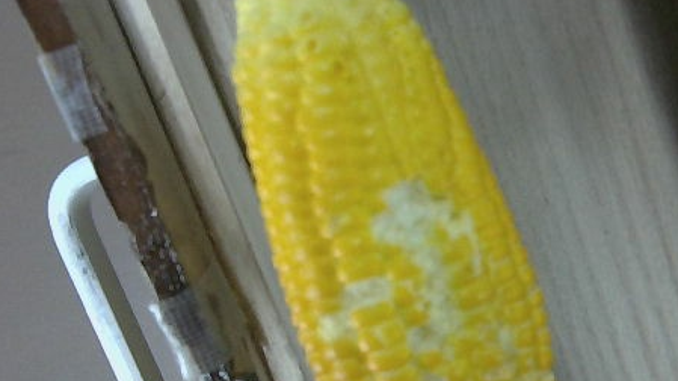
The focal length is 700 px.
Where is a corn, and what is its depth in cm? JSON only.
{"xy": [406, 275], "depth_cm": 12.1}
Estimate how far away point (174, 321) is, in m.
0.166
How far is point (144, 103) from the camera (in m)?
0.182
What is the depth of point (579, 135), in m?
0.230
